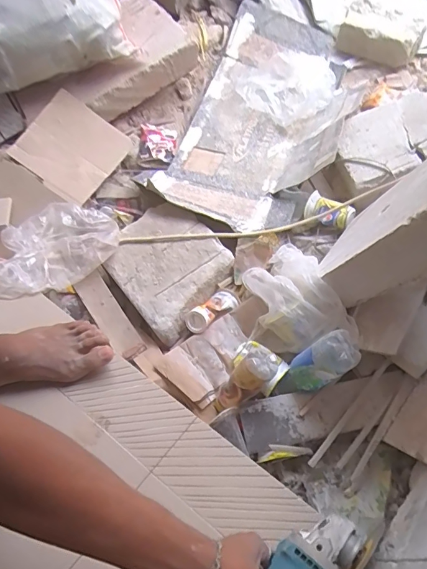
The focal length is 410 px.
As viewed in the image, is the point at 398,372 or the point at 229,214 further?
the point at 229,214

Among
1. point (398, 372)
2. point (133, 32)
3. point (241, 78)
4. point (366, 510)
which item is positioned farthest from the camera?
point (241, 78)

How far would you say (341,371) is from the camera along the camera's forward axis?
55.9 cm

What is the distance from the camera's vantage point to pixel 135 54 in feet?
2.938

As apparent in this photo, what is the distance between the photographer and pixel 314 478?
0.607 metres

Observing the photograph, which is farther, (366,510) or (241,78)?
(241,78)

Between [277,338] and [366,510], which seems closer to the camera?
[366,510]

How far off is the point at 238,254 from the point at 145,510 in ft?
1.623

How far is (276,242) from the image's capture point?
2.552ft

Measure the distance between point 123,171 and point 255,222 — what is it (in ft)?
1.155

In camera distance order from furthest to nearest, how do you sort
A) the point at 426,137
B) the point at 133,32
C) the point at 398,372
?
the point at 133,32 > the point at 426,137 > the point at 398,372

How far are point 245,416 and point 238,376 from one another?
73 mm

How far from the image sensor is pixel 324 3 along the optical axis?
1.164 m

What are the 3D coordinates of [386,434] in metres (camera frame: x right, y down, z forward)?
(0.260, 0.226, 0.585)

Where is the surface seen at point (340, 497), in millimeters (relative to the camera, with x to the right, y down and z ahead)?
(192, 322, 585)

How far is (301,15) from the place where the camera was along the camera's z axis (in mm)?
1136

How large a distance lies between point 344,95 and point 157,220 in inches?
21.46

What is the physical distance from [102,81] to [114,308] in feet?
1.649

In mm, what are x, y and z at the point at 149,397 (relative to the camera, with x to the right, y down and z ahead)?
(-99, 176, 628)

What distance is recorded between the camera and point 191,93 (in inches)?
40.64

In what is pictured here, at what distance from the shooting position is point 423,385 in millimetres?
591

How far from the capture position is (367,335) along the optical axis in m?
0.645

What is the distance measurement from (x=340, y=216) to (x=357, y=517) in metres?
0.528
